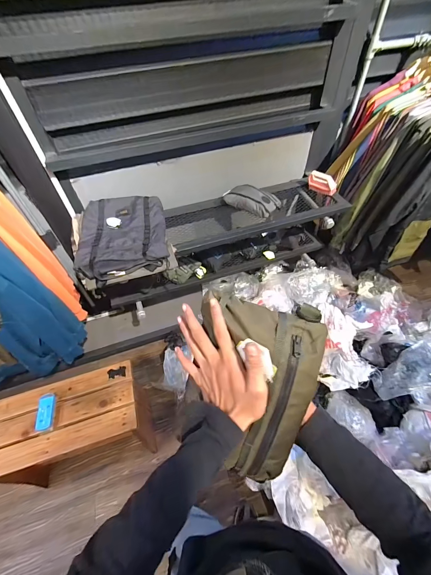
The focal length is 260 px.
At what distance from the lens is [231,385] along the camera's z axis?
12.83 inches

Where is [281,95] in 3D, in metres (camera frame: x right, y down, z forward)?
(0.316, -0.913, 1.234)

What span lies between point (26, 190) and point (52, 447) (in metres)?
0.997

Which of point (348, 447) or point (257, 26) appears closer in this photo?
point (348, 447)

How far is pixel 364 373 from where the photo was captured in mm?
1164

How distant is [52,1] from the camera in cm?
78.0

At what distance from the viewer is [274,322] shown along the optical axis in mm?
342

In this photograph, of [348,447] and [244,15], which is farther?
[244,15]

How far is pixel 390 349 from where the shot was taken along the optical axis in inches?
48.26

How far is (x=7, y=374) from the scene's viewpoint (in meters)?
1.168

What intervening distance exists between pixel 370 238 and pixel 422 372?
0.650 metres

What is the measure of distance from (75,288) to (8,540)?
112.3 centimetres

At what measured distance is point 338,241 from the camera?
57.23 inches

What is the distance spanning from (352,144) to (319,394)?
1.218m

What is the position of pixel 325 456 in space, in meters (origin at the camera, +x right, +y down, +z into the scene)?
(0.154, 0.237, 0.363)

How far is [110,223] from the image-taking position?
113.1 centimetres

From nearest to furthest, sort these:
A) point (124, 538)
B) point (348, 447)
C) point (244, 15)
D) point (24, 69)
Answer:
point (124, 538), point (348, 447), point (24, 69), point (244, 15)

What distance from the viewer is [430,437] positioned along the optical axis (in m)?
0.959

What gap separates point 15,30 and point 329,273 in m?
1.656

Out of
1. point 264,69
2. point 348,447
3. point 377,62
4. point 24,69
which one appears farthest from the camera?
point 377,62

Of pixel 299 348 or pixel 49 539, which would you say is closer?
pixel 299 348

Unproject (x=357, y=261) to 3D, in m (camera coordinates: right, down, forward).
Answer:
(0.792, -0.146, 1.449)

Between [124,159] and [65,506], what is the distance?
166.1 centimetres
